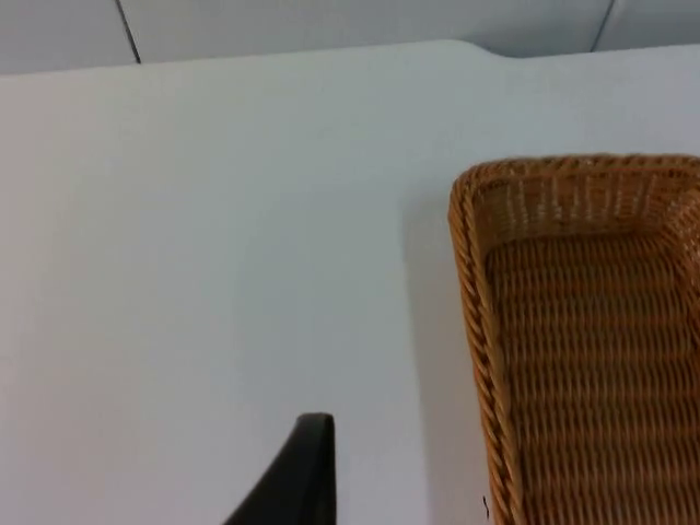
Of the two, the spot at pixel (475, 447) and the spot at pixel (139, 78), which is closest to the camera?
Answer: the spot at pixel (475, 447)
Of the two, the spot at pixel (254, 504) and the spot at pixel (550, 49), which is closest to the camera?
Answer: the spot at pixel (254, 504)
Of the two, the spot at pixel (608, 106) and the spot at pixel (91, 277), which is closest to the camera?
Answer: the spot at pixel (91, 277)
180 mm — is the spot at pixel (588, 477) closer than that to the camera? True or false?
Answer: false
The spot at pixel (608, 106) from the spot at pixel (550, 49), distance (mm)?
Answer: ~96 mm
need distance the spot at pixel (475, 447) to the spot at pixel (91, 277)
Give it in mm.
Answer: ~277 mm
